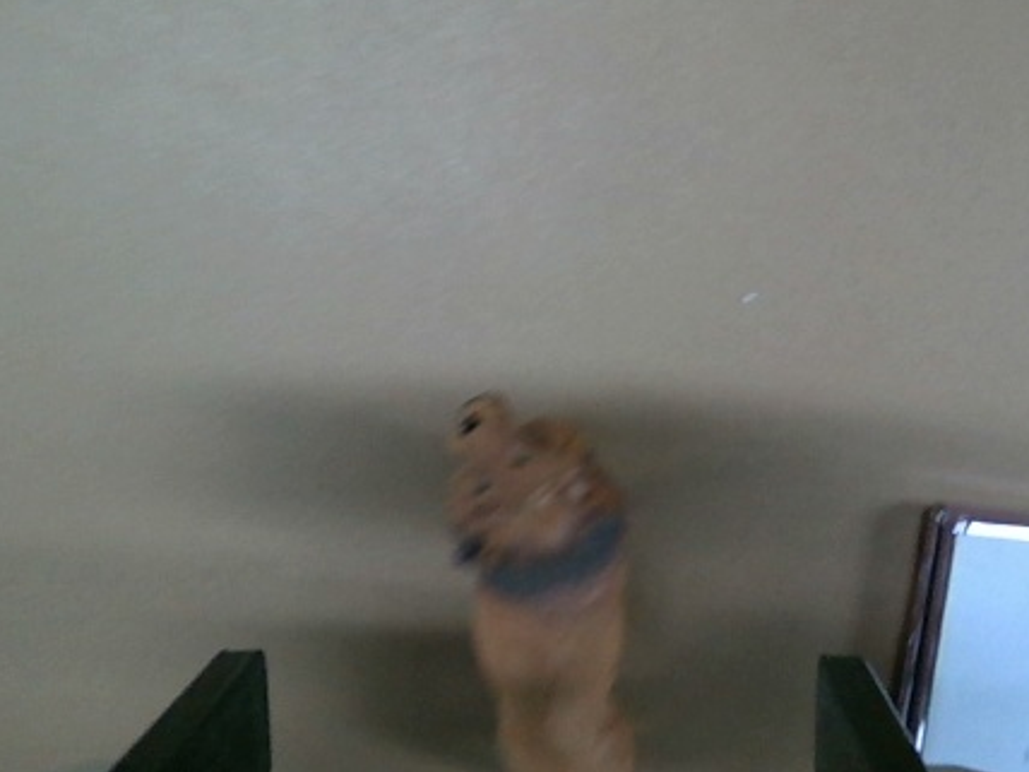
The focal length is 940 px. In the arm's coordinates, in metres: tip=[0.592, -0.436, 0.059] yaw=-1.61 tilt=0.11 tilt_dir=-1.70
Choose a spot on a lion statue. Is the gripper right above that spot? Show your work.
Lion statue: at (537, 614)
Spot straight below the gripper: (540, 623)
Error right in the picture: about -0.001 m
Error up in the picture: about 0.002 m
Picture right, in the arm's axes = (cos(yaw), sin(yaw)) = (cos(-1.61), sin(-1.61)) = (-0.039, -0.999)
Picture up, in the arm's axes = (-sin(yaw), cos(yaw)) = (0.999, -0.039)
Move = error right * picture right + error up * picture up = -0.001 * (-0.039, -0.999) + 0.002 * (0.999, -0.039) = (0.002, 0.001) m
Goal = tip + move = (0.592, -0.436) + (0.002, 0.001) = (0.594, -0.435) m
Length of the move = sqrt(0.002^2 + 0.001^2) = 0.002 m
Lined up (within 0.02 m)? 0.002 < 0.02, so yes
